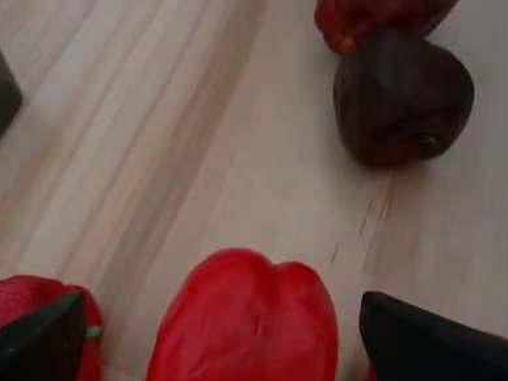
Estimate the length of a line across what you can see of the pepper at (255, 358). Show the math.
Actual size ≈ 7.0 cm
Edge pixels: (157, 333), (334, 379)
Size in pixels = √((334 - 157)² + (379 - 333)²) = 183 px
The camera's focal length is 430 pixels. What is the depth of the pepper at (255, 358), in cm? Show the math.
Distance = focal length · actual size / size in pixels = 430 · 7.0 / 183 = 16.4 cm
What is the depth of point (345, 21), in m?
0.25
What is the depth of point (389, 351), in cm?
9.4
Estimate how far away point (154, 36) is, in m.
0.34
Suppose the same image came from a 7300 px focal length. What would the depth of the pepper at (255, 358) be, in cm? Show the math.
Distance = focal length · actual size / size in pixels = 7300 · 7.0 / 183 = 279.2 cm
